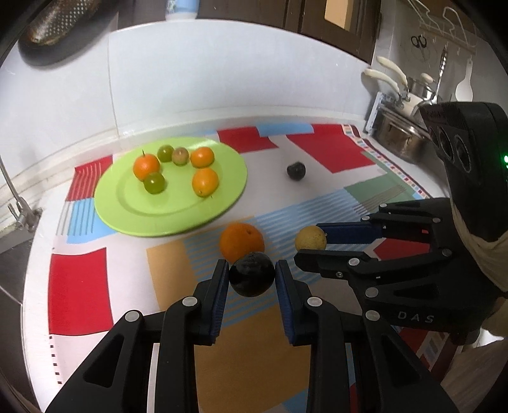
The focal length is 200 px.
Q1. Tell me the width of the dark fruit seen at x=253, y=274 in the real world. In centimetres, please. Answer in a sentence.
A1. To grasp the dark fruit seen at x=253, y=274, the gripper must open about 3.0 cm.

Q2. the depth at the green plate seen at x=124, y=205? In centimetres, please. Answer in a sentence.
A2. Relative to the camera, the green plate seen at x=124, y=205 sits at a depth of 20.9 cm.

